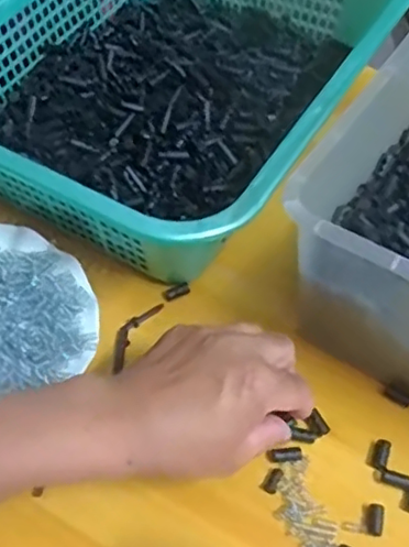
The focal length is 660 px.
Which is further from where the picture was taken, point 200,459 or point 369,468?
point 369,468

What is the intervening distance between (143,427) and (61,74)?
346mm

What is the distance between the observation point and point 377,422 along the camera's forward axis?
44.5 centimetres

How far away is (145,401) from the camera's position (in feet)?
1.17

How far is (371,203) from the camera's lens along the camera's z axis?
48.4 centimetres

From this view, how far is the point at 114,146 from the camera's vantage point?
52.5 centimetres

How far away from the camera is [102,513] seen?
39.6cm

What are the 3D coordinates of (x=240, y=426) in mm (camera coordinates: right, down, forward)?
(19, 84, 361)

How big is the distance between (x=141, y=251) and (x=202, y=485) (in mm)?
166

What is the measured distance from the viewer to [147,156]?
518 millimetres

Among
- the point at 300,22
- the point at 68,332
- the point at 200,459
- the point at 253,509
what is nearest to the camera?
the point at 200,459

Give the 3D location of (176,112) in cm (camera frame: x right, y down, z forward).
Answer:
(-2.4, -12.9, 53.9)

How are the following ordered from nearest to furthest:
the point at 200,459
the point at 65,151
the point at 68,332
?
the point at 200,459
the point at 68,332
the point at 65,151

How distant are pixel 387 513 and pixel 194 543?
12.1 centimetres

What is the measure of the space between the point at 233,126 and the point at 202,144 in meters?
0.03

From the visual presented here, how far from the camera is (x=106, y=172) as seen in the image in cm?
49.7

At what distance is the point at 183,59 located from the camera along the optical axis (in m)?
0.59

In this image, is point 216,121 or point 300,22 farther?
point 300,22

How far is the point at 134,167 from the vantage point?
0.51 meters

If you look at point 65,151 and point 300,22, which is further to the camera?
point 300,22

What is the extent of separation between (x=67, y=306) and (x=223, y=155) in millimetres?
170

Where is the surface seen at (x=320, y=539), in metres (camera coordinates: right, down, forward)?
(0.070, 0.162, 0.398)
